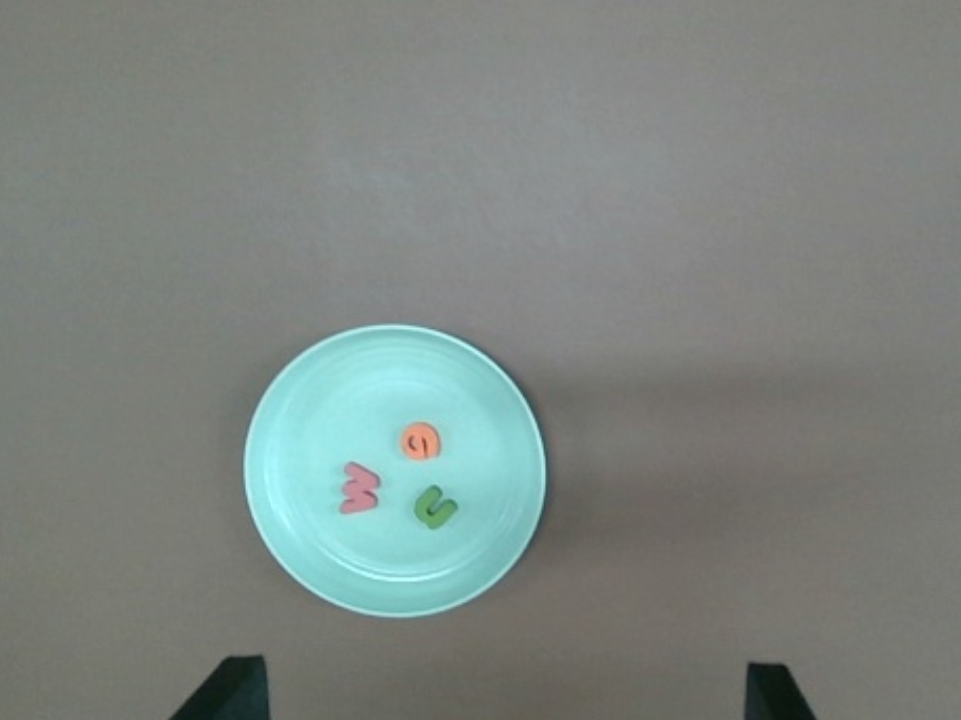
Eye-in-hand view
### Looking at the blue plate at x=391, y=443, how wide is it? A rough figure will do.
20 centimeters

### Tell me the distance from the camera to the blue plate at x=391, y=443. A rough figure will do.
55 centimeters

